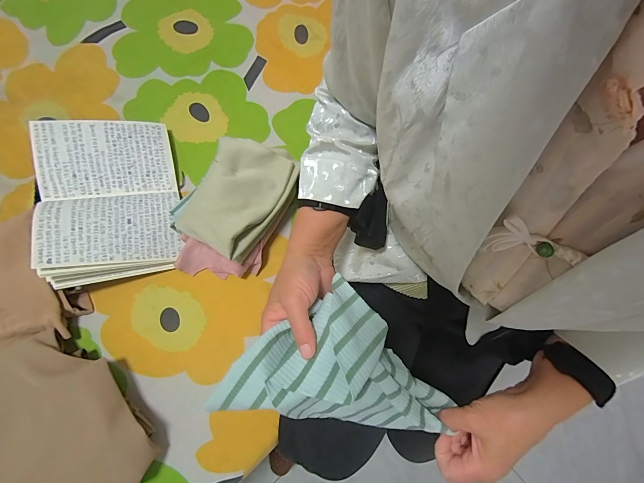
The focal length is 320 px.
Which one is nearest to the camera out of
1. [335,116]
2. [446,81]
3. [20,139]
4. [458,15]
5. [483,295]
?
[458,15]

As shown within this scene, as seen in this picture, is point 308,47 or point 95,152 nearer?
point 95,152

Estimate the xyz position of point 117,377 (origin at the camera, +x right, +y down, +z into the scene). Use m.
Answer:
(-0.342, 0.227, 0.525)

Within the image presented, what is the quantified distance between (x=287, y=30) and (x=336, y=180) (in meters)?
0.553

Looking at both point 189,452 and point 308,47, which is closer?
point 189,452

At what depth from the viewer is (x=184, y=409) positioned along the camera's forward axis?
52.0 centimetres

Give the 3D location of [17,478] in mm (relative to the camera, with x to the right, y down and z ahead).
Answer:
(-402, 312, 416)

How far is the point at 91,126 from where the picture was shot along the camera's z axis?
0.555m

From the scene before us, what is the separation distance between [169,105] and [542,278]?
0.709 meters

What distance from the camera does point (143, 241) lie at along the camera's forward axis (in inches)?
21.01

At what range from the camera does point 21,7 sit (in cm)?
69.8

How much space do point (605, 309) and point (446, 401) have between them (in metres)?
0.181

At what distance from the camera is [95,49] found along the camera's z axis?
0.674 m

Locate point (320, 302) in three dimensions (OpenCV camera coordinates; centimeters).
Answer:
(-0.1, 6.3, 32.6)

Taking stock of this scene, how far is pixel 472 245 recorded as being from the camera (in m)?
0.214

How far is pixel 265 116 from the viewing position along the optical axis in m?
0.647

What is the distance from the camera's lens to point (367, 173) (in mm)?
355

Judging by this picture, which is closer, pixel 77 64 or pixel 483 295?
pixel 483 295

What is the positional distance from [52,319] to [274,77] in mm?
604

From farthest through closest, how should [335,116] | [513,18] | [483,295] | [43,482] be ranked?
[43,482] → [335,116] → [483,295] → [513,18]

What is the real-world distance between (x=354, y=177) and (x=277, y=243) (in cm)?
27.8

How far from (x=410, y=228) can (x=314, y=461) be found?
450 millimetres

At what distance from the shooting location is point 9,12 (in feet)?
2.268
